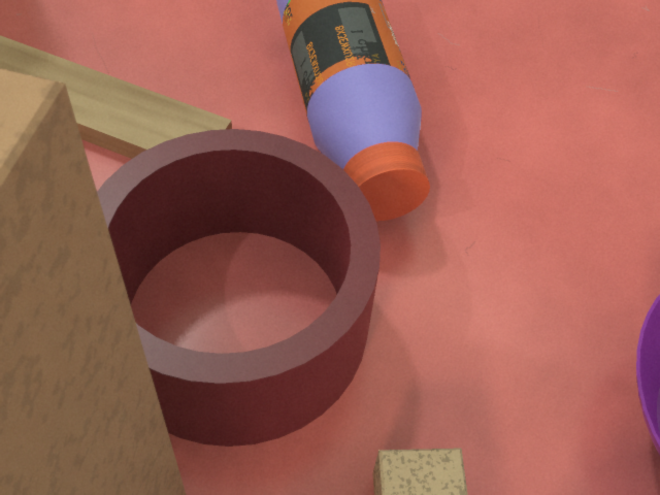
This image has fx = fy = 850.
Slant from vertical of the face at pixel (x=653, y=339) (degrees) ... 28°
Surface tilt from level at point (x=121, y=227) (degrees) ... 90°
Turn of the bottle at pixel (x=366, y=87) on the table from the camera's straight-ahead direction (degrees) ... 16°
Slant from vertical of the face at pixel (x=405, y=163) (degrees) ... 70°
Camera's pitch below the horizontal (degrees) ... 56°
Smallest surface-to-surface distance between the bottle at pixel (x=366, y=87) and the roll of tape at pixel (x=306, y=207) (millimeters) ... 8 millimeters
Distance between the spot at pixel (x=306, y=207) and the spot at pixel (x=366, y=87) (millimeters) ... 51 millimeters
